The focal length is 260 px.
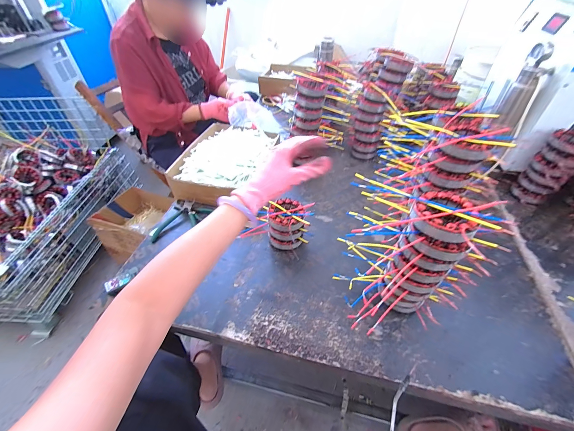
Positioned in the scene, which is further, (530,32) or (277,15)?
(277,15)

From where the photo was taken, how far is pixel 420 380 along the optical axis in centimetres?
43.6

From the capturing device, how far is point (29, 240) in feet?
3.136

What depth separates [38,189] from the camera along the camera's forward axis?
1131mm

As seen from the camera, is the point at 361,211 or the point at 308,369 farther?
the point at 308,369

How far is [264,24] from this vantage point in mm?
1749

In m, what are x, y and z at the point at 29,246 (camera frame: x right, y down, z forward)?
(-0.942, 0.114, 0.949)

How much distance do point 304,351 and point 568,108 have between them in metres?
0.855

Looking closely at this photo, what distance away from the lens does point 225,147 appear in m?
0.804

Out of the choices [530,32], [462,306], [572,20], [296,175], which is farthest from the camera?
[530,32]

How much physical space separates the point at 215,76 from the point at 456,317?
125.1cm

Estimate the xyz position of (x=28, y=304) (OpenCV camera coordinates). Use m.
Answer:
(-0.945, 0.325, 0.947)

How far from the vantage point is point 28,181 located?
112.3 cm

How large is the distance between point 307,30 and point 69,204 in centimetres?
175.6

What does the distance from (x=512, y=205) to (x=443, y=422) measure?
0.602 m

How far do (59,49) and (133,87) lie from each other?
1057mm

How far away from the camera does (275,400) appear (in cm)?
87.0

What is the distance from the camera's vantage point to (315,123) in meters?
0.794

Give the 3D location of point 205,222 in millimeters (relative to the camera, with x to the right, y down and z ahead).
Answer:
(-115, 9, 364)

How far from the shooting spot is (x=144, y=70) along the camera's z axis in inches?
36.32

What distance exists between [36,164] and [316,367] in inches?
57.76

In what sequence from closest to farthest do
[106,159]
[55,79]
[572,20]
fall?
1. [572,20]
2. [106,159]
3. [55,79]
